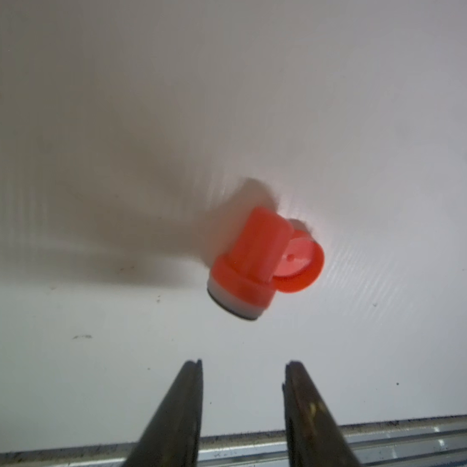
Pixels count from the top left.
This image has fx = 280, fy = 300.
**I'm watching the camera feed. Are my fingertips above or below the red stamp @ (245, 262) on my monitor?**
The fingertips appear below the red stamp @ (245, 262) in the picture.

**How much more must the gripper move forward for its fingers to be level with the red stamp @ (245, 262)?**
The red stamp @ (245, 262) is 23 millimetres ahead.

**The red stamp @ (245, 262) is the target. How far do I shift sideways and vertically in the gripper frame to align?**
Move 1 millimetre right and 27 millimetres up.

